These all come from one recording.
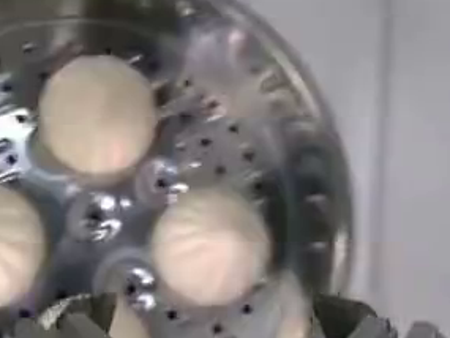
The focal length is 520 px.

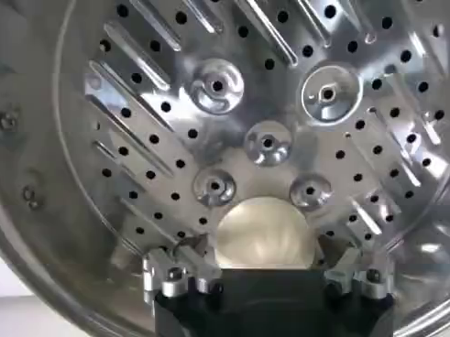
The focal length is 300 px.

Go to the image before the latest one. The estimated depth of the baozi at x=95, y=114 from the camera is 322 mm.
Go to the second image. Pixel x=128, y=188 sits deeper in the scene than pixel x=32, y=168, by 43 mm.
